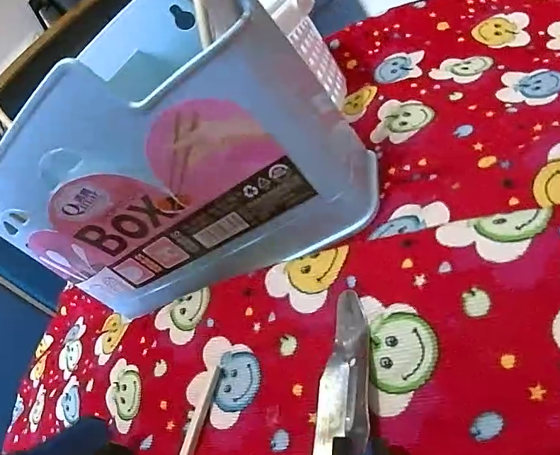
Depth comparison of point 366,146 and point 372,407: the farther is point 366,146.
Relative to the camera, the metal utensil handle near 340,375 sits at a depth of 128 millimetres.
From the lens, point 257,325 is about 177 millimetres away.
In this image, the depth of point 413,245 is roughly 144 millimetres.
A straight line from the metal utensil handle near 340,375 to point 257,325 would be 57 millimetres long.
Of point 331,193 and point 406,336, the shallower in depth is point 406,336.
